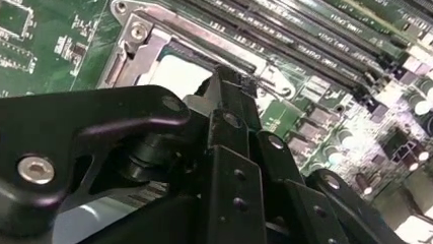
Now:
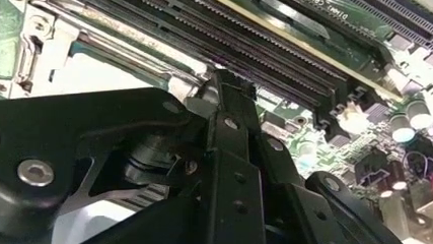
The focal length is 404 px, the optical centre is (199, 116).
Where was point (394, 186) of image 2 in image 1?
[420, 157]
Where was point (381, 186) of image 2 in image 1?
[409, 159]
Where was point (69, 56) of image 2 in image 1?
[157, 61]
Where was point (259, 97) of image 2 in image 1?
[307, 89]
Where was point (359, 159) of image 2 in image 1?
[386, 140]
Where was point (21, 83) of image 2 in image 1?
hidden
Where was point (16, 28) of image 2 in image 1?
[111, 40]
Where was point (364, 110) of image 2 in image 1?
[400, 78]
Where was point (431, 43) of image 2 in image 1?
out of view
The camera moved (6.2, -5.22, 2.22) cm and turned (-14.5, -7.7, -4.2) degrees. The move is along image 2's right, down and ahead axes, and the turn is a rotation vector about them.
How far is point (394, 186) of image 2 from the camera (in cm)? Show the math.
In image 1: (420, 157)
Lens distortion: small
With the camera's turn undone = (420, 157) rotated by (14.5, 7.7, 4.2) degrees = (497, 73)
Shift in y = 73 - 186 = -113 px
Pixels from centre = 73 - 116 = -43 px
Depth = (focal length · move down - pixels from centre · move ahead) / shift = (404 · (-5.22) - (-43) · 2.22) / (-113) = (-2108.88 - (-95.46)) / (-113) = -2013.42 / (-113) = 17.8 cm
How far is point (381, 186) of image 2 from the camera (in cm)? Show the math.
In image 1: (409, 159)
Lens distortion: small
With the camera's turn undone = (409, 159) rotated by (14.5, 7.7, 4.2) degrees = (484, 74)
Shift in y = 74 - 186 = -112 px
Pixels from centre = 74 - 116 = -42 px
Depth = (focal length · move down - pixels from centre · move ahead) / shift = (404 · (-5.22) - (-42) · 2.22) / (-112) = (-2108.88 - (-93.24)) / (-112) = -2015.64 / (-112) = 18.0 cm
